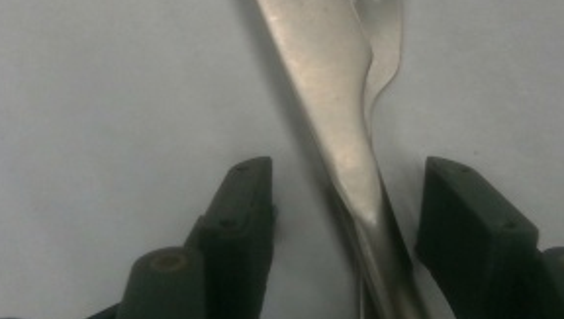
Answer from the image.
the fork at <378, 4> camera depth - 0.108 m
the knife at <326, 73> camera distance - 0.105 m
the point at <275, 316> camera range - 0.111 m
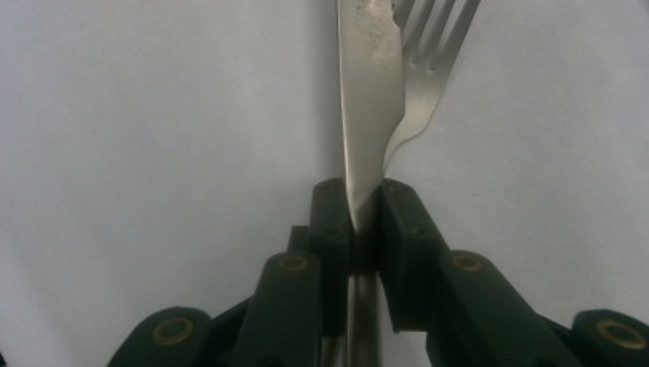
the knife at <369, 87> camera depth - 0.084 m
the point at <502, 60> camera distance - 0.115 m
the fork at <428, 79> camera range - 0.109 m
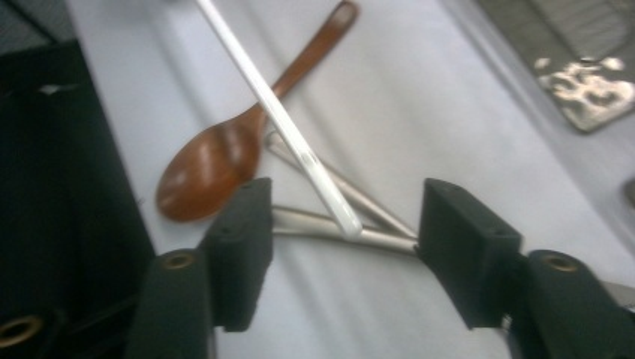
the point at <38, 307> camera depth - 0.167 m
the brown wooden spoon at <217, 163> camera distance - 0.165 m
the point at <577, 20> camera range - 0.238 m
